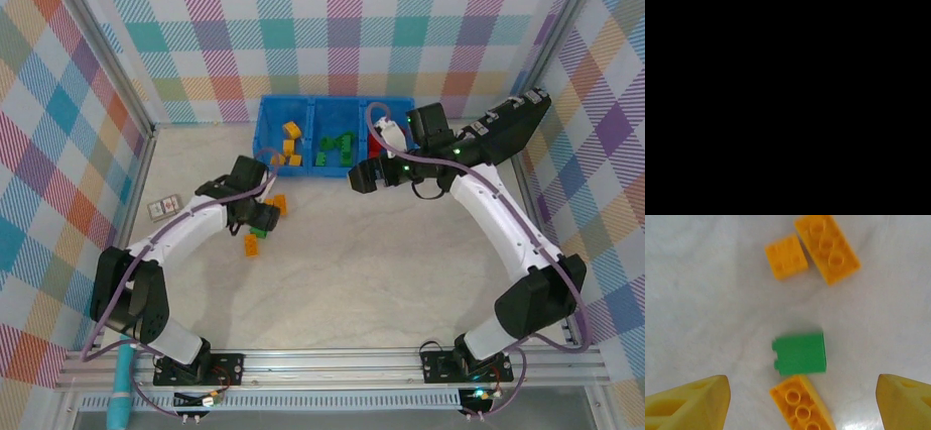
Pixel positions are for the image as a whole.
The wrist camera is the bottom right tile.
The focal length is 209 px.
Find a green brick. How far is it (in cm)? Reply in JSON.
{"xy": [799, 353], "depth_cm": 16.8}
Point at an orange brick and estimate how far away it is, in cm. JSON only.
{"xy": [803, 410], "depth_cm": 17.8}
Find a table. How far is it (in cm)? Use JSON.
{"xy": [909, 312], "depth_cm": 18.7}
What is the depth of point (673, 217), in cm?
21.8
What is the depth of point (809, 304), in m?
0.199
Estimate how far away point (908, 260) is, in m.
0.188
